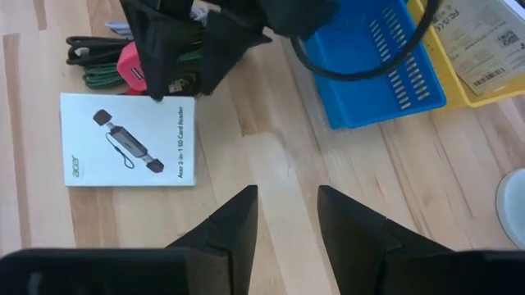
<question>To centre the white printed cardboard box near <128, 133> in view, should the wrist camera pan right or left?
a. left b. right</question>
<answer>a</answer>
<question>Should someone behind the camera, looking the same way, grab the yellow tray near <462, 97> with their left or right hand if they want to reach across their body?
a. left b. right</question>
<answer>a</answer>
